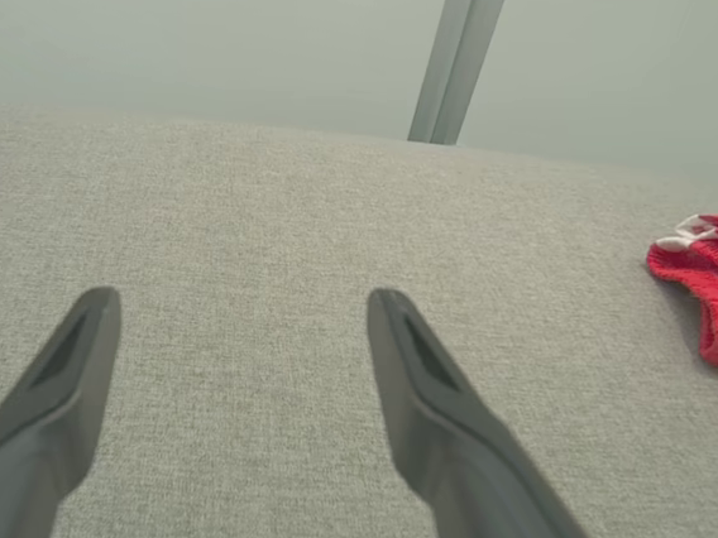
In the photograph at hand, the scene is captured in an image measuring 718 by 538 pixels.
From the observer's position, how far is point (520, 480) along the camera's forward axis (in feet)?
0.258

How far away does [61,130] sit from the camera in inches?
14.56

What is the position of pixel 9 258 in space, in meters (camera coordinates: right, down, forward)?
(-0.155, -0.005, 0.253)

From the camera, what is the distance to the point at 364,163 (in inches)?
16.49

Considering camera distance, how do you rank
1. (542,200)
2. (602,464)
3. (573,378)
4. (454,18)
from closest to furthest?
(602,464)
(573,378)
(542,200)
(454,18)

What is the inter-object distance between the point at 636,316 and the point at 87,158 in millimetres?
301

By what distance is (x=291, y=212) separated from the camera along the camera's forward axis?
0.338 metres

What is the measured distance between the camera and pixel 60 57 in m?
0.646

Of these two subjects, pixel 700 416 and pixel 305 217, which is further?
pixel 305 217

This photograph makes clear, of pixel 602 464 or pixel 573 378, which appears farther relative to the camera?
pixel 573 378

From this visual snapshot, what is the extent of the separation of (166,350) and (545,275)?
19.9 cm

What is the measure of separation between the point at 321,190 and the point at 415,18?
0.428m

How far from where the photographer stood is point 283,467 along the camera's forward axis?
0.208 meters

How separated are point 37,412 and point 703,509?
0.785ft

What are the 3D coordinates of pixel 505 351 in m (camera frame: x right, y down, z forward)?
(0.060, 0.035, 0.282)

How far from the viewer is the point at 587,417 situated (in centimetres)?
26.1

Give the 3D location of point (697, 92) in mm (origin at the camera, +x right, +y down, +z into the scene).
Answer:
(405, -215, 848)

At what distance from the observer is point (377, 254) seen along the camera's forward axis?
0.321m

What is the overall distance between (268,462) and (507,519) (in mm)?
146

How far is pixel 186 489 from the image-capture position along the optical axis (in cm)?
19.1

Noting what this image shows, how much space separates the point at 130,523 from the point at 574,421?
0.171m

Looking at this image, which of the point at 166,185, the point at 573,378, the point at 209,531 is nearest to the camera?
the point at 209,531

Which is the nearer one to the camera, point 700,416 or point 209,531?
point 209,531
